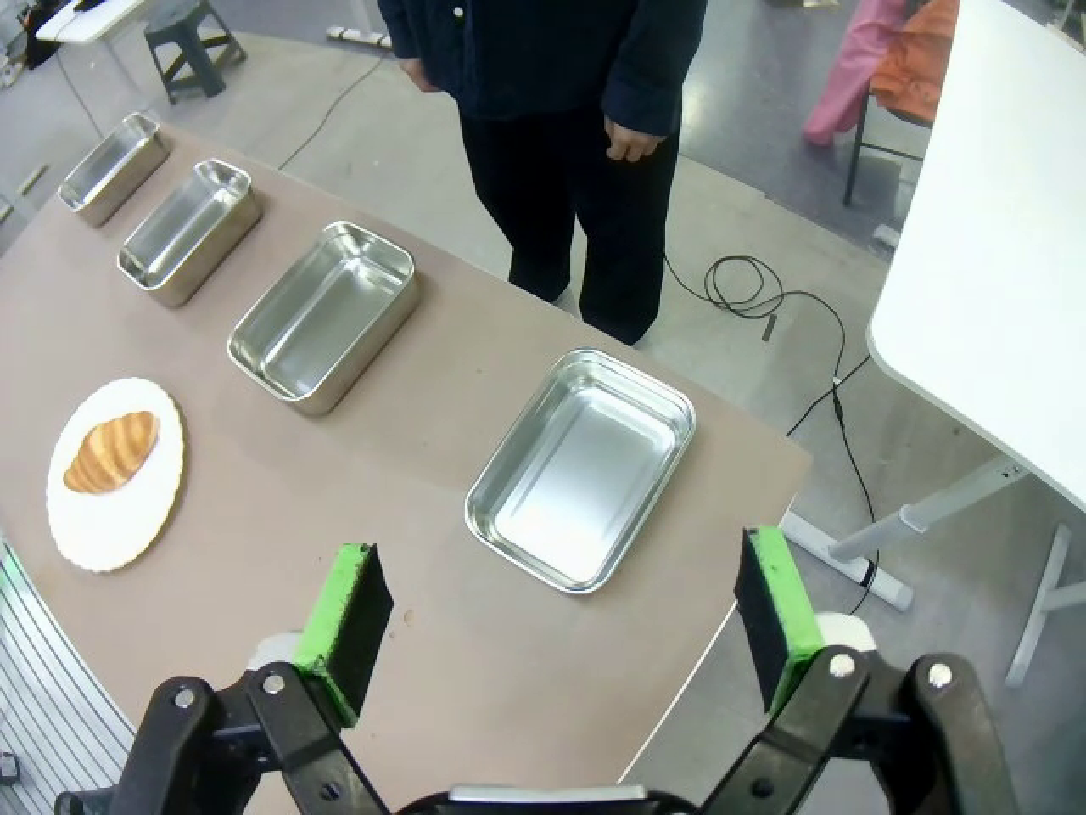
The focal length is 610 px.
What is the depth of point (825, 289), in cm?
161.6
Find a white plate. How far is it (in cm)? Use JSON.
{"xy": [104, 530], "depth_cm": 52.8}
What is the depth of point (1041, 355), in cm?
55.0
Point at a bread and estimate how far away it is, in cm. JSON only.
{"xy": [114, 449], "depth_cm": 52.9}
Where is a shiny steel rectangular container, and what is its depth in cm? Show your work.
Position in the image: (567, 491)
Endpoints: (520, 565), (641, 372)
Apparent size = √((641 − 520)² + (565 − 372)²) = 228 px
Actual size ≈ 18.7 cm
Depth = focal length × actual size ÷ apparent size = 610 × 18.7 ÷ 228 = 50.0 cm
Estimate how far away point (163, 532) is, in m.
0.533
